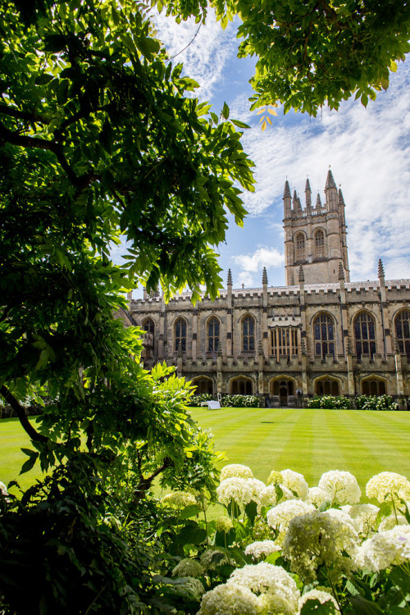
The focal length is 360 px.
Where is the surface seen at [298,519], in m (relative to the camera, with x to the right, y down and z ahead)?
(0.42, 0.95, 1.62)

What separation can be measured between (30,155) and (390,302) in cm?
3356

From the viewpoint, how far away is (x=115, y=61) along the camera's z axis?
5.90 ft

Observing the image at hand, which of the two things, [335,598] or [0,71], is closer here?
[335,598]

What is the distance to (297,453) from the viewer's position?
28.9 ft

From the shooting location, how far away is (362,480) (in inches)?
252

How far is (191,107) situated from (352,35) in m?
1.44

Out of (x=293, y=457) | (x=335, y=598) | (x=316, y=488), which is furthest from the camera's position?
(x=293, y=457)

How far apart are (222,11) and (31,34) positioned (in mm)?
1427

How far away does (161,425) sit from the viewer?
2449 mm

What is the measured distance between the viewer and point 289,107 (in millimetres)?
3111

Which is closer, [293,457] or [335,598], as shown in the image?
[335,598]

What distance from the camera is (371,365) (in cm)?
2816

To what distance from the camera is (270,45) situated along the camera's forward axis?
2787mm

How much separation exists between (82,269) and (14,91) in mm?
1161

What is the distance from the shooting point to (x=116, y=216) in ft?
8.62

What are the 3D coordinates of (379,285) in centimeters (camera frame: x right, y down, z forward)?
(1575, -196, 3262)

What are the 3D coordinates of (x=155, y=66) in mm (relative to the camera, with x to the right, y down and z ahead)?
(-248, -1205, 1801)

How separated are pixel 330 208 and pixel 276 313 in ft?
74.8

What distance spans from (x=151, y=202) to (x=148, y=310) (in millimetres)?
35600

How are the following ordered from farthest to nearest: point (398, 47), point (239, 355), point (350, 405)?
point (239, 355), point (350, 405), point (398, 47)

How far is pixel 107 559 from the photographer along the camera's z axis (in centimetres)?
149

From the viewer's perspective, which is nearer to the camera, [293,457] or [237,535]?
[237,535]
